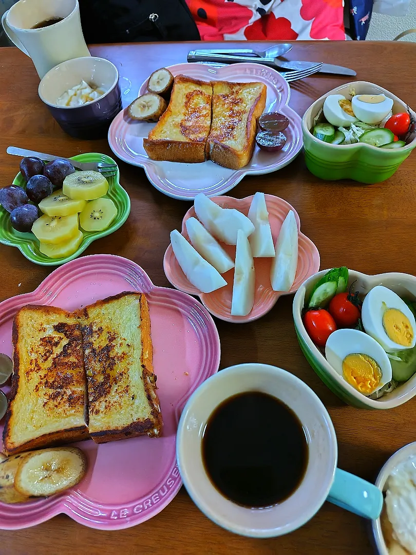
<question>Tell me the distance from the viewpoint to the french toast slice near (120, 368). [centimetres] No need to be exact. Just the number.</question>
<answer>38</answer>
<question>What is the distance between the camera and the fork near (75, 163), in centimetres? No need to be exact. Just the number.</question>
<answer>49</answer>
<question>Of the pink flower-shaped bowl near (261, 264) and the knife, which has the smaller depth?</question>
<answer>pink flower-shaped bowl</answer>
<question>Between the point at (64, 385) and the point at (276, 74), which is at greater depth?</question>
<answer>point at (276, 74)</answer>
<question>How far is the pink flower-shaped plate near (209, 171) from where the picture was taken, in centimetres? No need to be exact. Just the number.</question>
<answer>49</answer>
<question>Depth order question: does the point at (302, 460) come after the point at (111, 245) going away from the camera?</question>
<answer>No.</answer>
